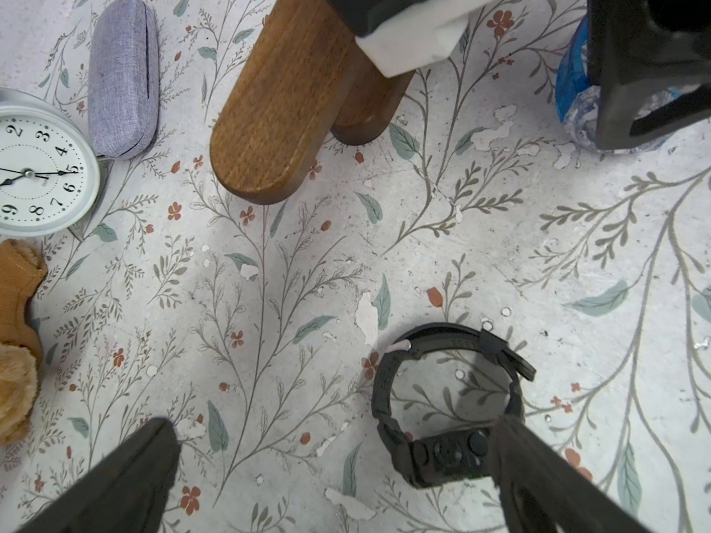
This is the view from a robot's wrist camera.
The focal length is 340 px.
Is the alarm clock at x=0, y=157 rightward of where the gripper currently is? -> Nope
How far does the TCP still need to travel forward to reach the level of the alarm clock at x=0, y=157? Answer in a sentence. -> Counting only the direction the gripper points, the alarm clock at x=0, y=157 is ahead of the jaw tips by 196 mm.
